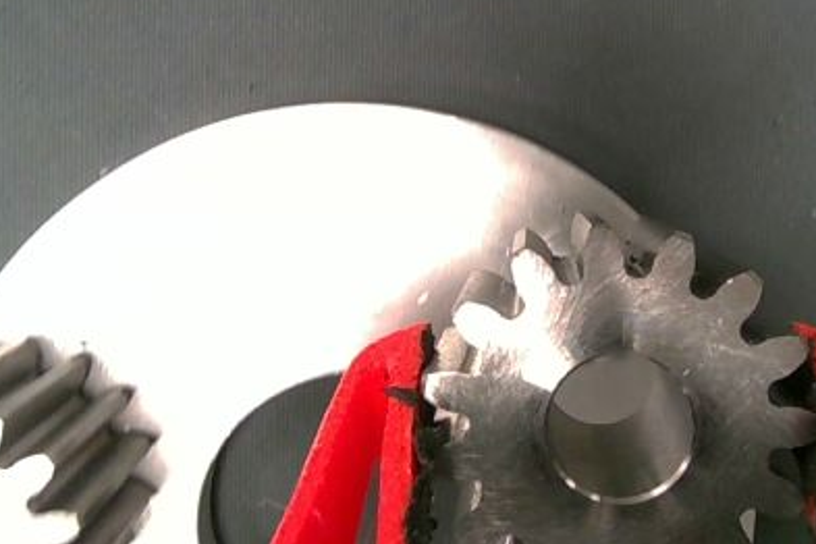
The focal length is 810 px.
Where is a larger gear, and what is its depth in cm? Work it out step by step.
Position in the image: (634, 488)
Opposite edges: (450, 438), (770, 401)
Apparent size = sqrt((770 - 450)^2 + (438 - 401)^2) = 322 px
Physical size: about 3.3 cm
Depth = focal length * physical size / apparent size = 810 * 3.3 / 322 = 8.3 cm
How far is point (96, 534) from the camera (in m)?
0.115
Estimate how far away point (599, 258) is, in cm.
8.3
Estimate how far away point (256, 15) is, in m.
0.137
